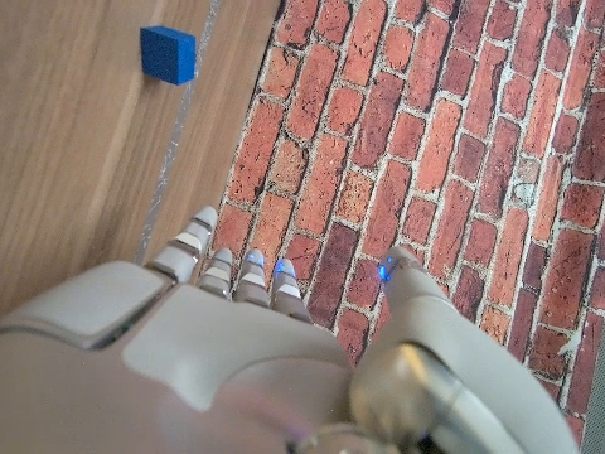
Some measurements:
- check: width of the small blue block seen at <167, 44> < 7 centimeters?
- Yes.
